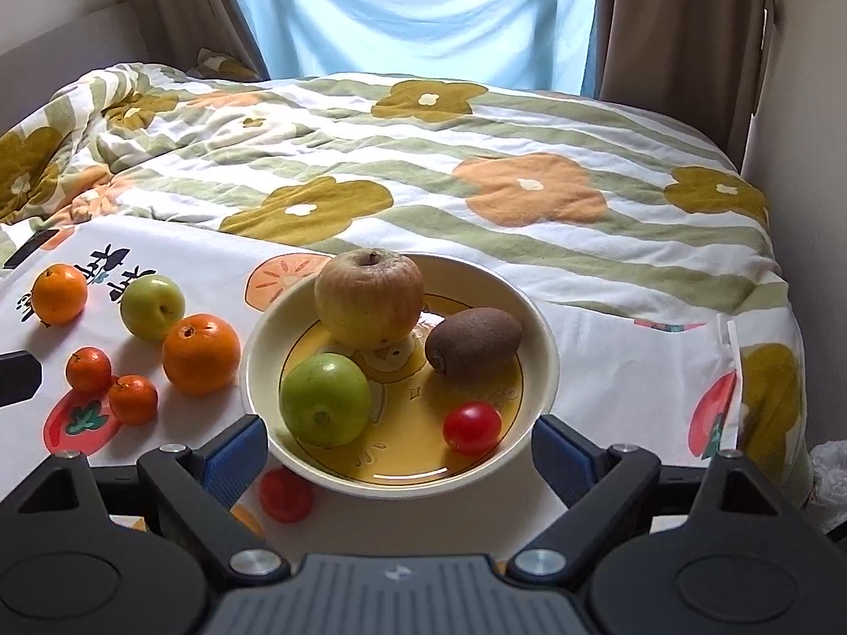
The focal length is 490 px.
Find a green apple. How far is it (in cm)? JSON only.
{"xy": [325, 395], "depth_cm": 25.6}
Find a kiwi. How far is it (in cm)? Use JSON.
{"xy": [470, 343], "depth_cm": 29.0}
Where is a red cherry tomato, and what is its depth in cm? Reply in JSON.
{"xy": [473, 425], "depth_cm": 26.0}
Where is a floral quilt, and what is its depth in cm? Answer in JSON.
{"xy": [607, 207], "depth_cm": 78.0}
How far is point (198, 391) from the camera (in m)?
0.310
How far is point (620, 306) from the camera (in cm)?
59.6
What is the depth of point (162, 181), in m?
1.002
